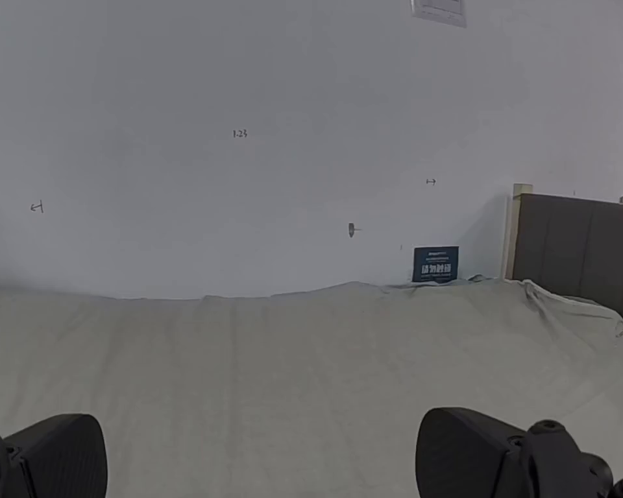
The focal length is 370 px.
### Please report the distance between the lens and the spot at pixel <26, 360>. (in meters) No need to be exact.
roughly 0.52 meters

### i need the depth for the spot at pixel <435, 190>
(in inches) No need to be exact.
roughly 46 inches

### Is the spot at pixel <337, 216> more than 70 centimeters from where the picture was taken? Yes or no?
yes

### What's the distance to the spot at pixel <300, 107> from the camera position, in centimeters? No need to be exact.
roughly 103 centimeters

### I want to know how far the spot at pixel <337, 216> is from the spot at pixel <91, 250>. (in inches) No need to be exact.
roughly 30 inches

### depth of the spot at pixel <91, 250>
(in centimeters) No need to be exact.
roughly 97 centimeters

